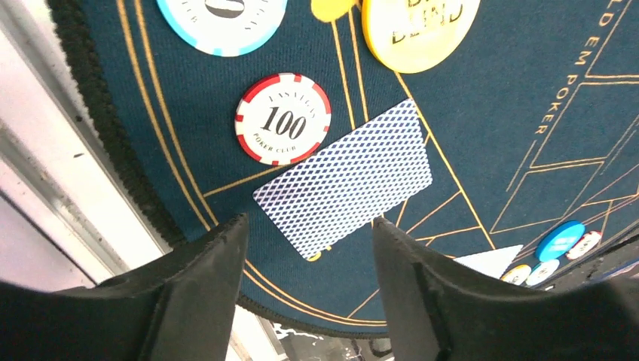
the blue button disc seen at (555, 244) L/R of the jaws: right
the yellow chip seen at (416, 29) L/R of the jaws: right
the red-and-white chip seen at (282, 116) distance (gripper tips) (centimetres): 5
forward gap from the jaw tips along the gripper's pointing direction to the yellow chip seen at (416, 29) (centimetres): 4
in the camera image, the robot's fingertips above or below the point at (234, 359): above
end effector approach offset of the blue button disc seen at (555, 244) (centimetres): 7
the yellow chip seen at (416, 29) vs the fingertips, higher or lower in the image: higher
